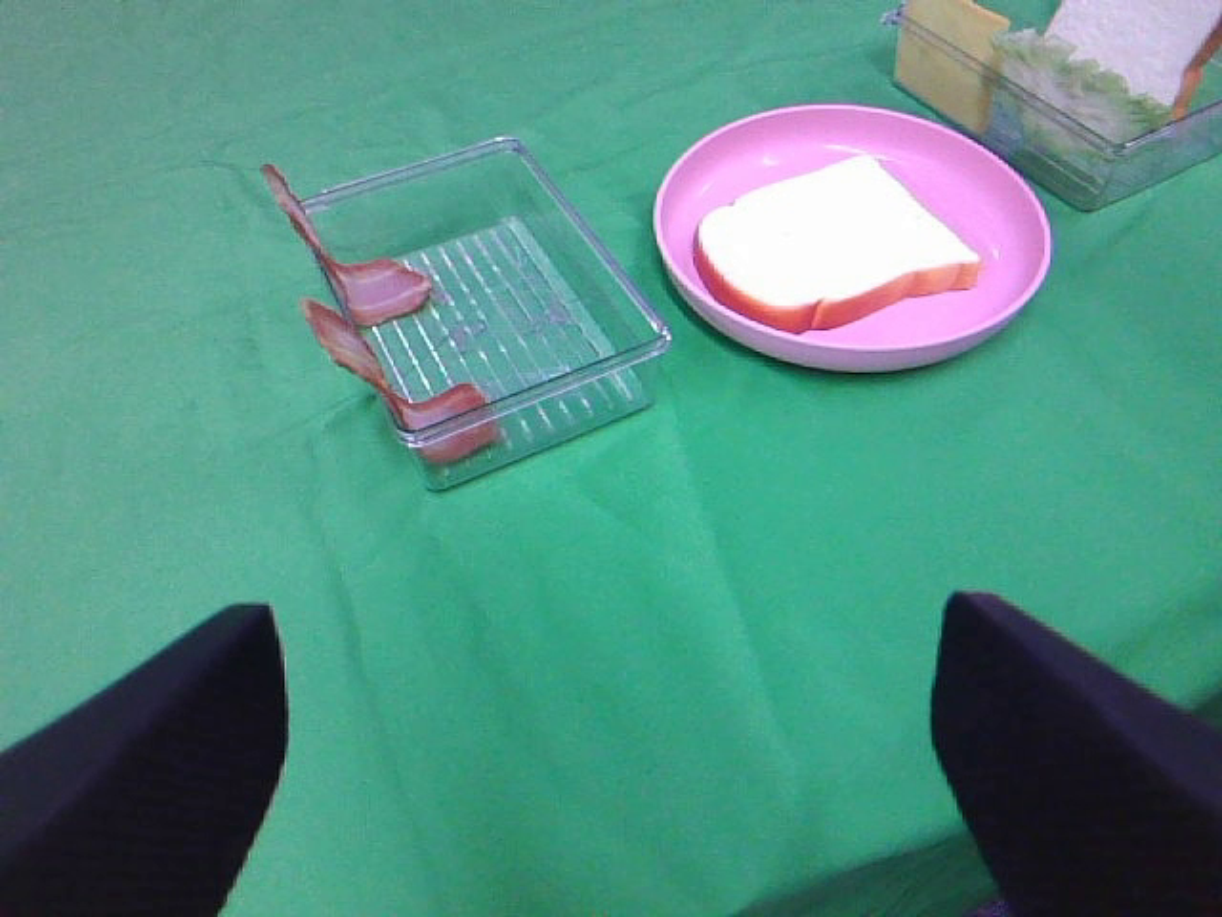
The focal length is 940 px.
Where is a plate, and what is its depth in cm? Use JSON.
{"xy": [978, 195], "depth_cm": 54.6}
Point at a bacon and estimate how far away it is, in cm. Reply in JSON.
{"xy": [379, 291], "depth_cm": 52.7}
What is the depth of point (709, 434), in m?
0.459
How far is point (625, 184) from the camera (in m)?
0.593
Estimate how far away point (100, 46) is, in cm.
72.4
